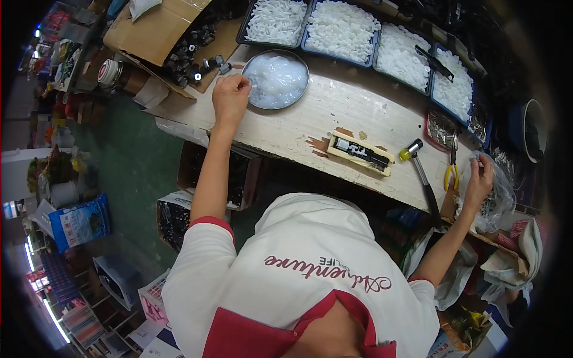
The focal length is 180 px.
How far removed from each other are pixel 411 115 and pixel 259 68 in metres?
0.355

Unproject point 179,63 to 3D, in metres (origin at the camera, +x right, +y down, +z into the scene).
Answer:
(-0.261, -0.282, 0.357)

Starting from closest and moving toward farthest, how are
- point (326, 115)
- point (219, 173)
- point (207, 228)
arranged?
point (207, 228) < point (219, 173) < point (326, 115)

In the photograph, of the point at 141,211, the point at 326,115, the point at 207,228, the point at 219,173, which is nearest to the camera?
the point at 207,228

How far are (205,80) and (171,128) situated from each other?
0.154 metres

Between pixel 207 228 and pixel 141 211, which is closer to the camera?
pixel 207 228

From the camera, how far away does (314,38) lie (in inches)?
11.44

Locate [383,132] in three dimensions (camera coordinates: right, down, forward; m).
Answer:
(0.218, -0.086, 0.341)

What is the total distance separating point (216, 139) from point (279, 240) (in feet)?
0.627

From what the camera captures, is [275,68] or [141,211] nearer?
[275,68]

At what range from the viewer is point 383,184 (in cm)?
34.9

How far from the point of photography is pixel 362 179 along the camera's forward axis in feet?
1.164

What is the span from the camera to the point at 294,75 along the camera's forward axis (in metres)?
0.336

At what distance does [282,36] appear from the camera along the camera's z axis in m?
0.319

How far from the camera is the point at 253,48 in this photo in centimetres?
36.8

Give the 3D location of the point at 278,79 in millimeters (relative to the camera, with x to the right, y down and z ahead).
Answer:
(-4, -188, 335)

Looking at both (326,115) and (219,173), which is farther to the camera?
(326,115)

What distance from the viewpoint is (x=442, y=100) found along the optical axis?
0.865 ft

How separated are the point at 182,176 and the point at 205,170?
1.933 feet

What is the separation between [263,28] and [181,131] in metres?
0.318

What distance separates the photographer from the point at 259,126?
380 mm

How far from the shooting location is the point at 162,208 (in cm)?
82.4

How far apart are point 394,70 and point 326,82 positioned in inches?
5.99
